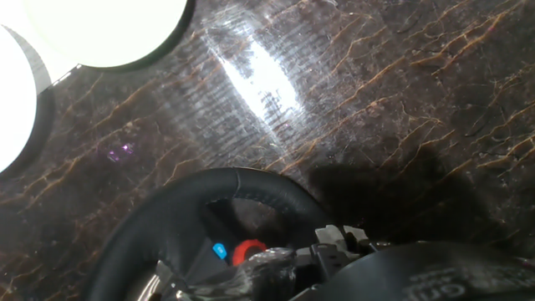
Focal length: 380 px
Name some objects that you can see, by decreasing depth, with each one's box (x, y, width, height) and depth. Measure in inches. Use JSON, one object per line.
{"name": "white round plate", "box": [23, 0, 163, 68], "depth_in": 17.7}
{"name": "white round plate", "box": [0, 26, 37, 146], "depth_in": 17.3}
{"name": "black steering wheel", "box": [80, 168, 253, 133], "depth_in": 11.7}

